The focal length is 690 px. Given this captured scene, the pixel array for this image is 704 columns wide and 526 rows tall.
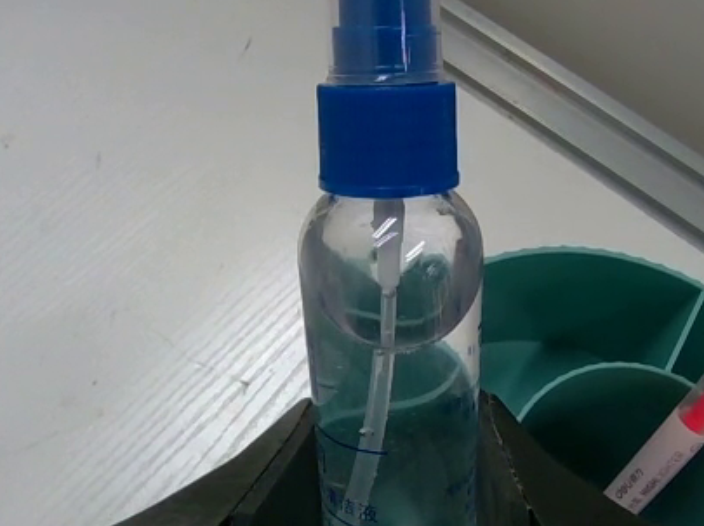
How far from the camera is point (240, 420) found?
0.27 meters

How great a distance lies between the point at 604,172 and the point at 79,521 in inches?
11.05

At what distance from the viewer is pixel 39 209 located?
1.013 ft

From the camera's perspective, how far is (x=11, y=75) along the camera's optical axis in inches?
13.44

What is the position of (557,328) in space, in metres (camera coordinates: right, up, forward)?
(0.070, -0.023, 0.230)

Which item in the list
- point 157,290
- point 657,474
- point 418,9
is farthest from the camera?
point 157,290

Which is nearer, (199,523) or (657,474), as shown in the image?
(199,523)

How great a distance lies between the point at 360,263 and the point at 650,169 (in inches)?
11.17

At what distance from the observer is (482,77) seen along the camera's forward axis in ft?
1.20

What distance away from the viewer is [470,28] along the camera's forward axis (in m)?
0.38

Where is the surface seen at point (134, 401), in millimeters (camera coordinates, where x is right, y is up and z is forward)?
(-83, -54, 270)

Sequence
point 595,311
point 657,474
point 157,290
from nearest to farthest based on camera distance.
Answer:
point 657,474 < point 595,311 < point 157,290

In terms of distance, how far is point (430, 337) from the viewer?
112 mm

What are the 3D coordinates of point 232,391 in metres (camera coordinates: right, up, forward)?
(-0.046, -0.051, 0.272)

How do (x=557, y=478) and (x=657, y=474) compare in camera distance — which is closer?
(x=557, y=478)

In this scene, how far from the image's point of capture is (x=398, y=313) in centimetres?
10.9

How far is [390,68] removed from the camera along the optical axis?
103mm

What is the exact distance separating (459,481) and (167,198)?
0.22 metres

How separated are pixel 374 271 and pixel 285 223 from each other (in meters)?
0.20

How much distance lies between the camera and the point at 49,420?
267 millimetres

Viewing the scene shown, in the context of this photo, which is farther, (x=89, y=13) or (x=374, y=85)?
(x=89, y=13)

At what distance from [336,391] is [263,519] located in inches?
1.34
